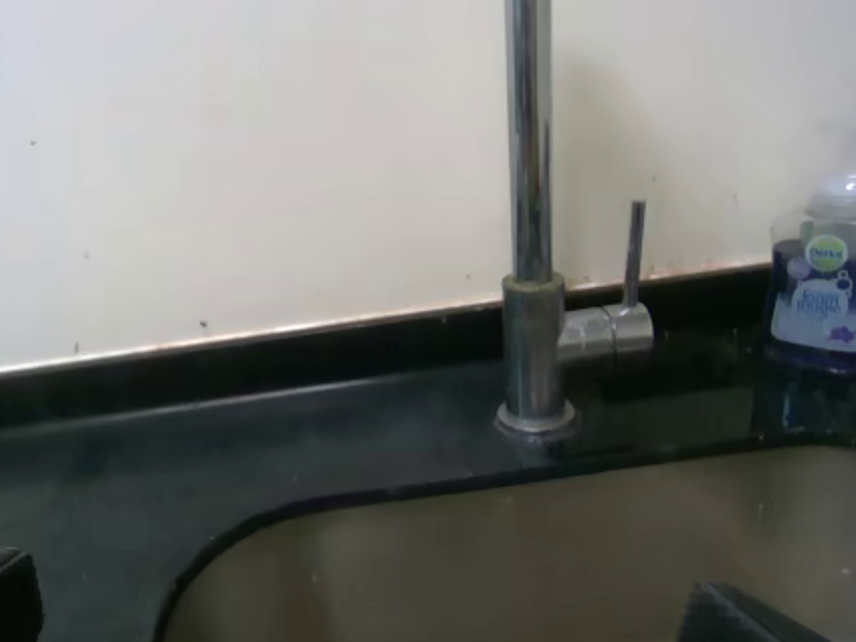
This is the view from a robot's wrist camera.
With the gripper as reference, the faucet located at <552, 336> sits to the right.
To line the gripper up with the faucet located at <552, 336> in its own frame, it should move 4.4 in to the right and 3.8 in down.
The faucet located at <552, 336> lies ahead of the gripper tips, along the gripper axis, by 11.7 in.
